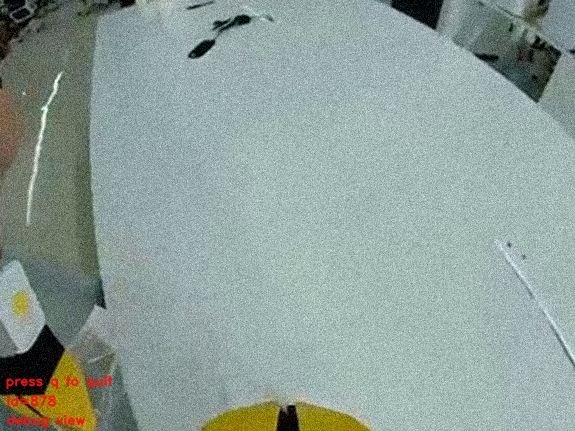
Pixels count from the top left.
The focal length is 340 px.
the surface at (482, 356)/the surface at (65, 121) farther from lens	the surface at (65, 121)
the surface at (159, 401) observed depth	32.2 centimeters
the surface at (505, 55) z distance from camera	246.4 centimeters
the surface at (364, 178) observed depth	54.4 centimeters
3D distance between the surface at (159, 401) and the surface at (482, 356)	40.6 centimeters
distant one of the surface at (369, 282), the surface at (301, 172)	the surface at (301, 172)
